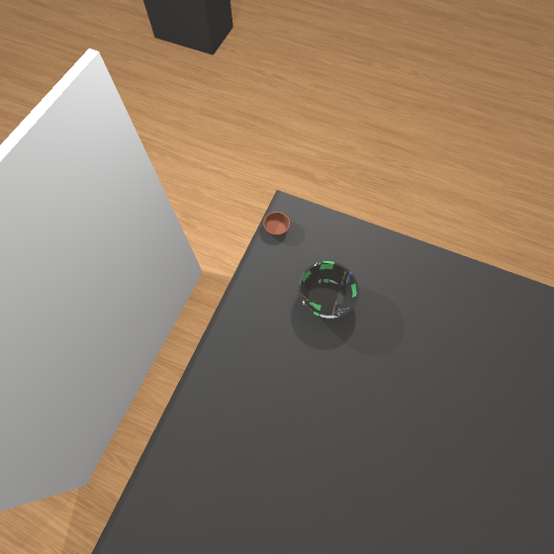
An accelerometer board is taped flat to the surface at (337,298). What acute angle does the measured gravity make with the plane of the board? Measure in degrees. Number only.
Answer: 88
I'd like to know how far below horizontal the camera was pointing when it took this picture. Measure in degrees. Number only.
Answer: 67
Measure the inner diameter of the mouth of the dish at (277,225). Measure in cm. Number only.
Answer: 4.8
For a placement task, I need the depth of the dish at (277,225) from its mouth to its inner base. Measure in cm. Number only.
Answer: 1.4
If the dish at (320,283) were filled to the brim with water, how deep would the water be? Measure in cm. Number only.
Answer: 3.4
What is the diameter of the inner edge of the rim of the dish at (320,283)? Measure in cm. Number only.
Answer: 9.7
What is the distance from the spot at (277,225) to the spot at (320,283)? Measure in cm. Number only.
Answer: 14.6
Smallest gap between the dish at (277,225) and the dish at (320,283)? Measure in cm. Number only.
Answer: 9.3
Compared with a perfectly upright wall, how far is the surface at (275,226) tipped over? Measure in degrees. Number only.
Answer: 90
